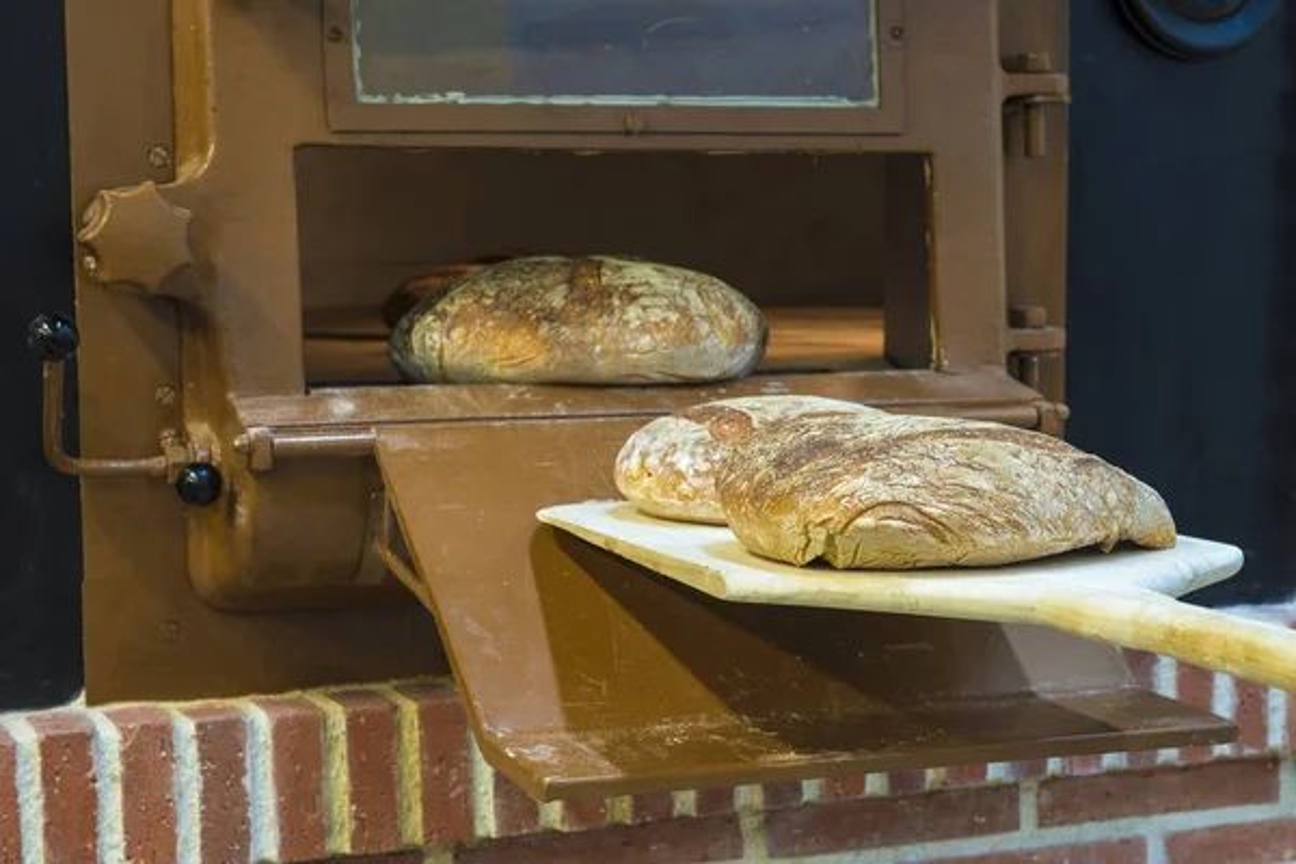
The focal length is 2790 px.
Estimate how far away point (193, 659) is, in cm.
201.9
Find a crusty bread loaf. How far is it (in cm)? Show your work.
Position in the image: (927, 493)
Edges: (716, 484), (1165, 506)
Size in pixels = √((1165 − 716)² + (506 − 484)²) = 450 px
Physical size ≈ 26.2 cm
Distance = focal length × physical size / size in pixels = 2790 × 26.2 / 450 = 162.4 cm
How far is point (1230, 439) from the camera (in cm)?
235.0
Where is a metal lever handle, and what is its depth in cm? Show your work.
Position in the image: (55, 359)
Edges: (29, 346), (204, 506)
Size in pixels = √((204 − 29)² + (506 − 346)²) = 237 px
Physical size ≈ 16.1 cm
Distance = focal length × physical size / size in pixels = 2790 × 16.1 / 237 = 189.5 cm
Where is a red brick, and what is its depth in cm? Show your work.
Position in the image: (1156, 791)
Edges: (1040, 804), (1277, 778)
Size in pixels = √((1277 − 1040)² + (804 − 778)²) = 238 px
Physical size ≈ 20.0 cm
Distance = focal length × physical size / size in pixels = 2790 × 20.0 / 238 = 234.5 cm
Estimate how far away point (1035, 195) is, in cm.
222.6
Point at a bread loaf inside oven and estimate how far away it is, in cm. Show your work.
Position in the image: (579, 325)
Edges: (394, 329), (765, 325)
Size in pixels = √((765 − 394)² + (329 − 325)²) = 371 px
Physical size ≈ 26.7 cm
Distance = focal length × physical size / size in pixels = 2790 × 26.7 / 371 = 200.8 cm
